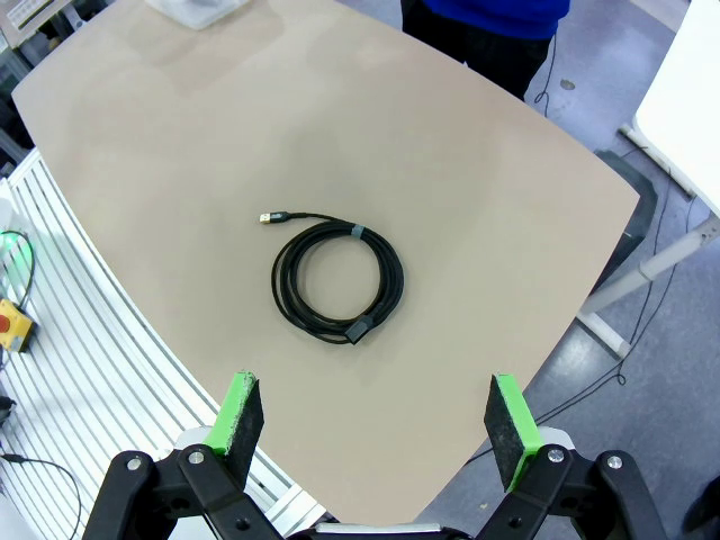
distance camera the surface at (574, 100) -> 166cm
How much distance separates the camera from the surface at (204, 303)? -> 47cm
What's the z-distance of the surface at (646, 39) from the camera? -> 185cm
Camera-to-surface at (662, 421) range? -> 118cm
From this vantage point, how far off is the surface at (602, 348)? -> 129cm
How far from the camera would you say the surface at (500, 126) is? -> 54cm
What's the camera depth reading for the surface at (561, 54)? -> 177cm
